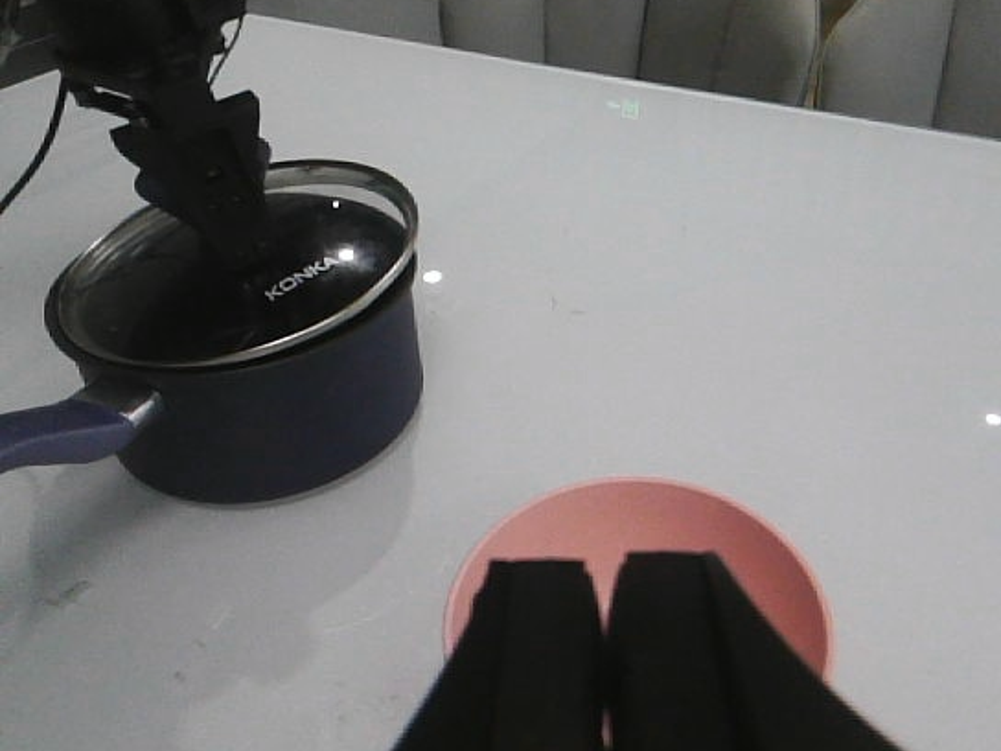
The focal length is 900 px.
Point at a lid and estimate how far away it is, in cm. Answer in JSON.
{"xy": [144, 299], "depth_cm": 42.0}
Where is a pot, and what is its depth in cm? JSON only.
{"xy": [251, 385], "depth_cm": 38.7}
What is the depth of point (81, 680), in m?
0.362
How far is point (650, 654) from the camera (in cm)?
9.0
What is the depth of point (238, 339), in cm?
39.1
